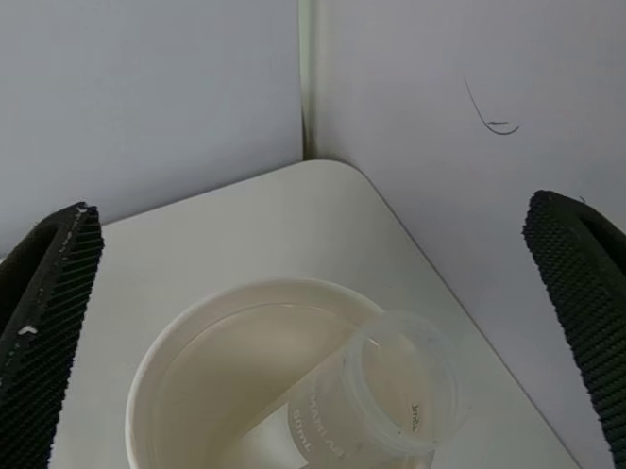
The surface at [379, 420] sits 15.0 centimetres from the camera.
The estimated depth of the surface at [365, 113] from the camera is 30.4 centimetres.
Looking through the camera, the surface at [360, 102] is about 30.6 centimetres away.
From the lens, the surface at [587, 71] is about 16.6 centimetres away.
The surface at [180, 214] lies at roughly 32.4 centimetres from the camera.
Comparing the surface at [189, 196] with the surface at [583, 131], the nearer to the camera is the surface at [583, 131].
